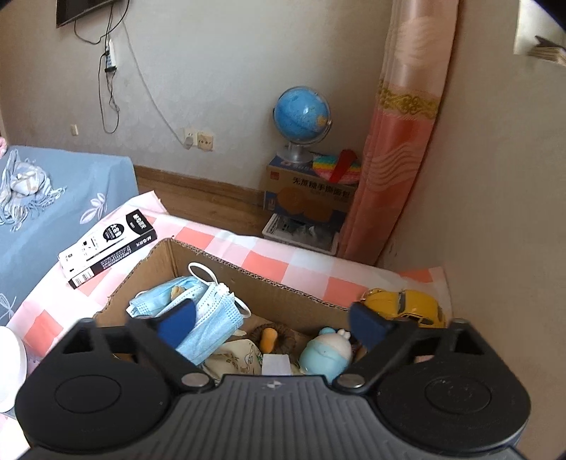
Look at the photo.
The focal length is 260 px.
[request] Determine whether pixel (499, 197) is located at a distance greater than 39 cm from the camera. (Y/N)
[reply] N
[request] Determine whether the box near (282, 289) is located at a distance greater than 50 cm from the camera. (Y/N)
[reply] N
[request] Determine whether pixel (140, 160) is located at a distance greater than 100 cm from the camera. (Y/N)
[reply] Y
[request] Determine whether pixel (195, 170) is located at a distance greater than 70 cm from the camera. (Y/N)
[reply] Y
[request] Determine whether pixel (435, 228) is located at a distance greater than 95 cm from the camera. (Y/N)
[reply] N
[request] Determine whether pixel (266, 395) is located at a distance greater than 3.9 cm from the camera. (Y/N)
[reply] Y
[request] Could you estimate how far pixel (238, 120) is from the camera?
[reply] 108.4 cm
[request] Depth reading at pixel (184, 407)?
[reply] 4.7 cm
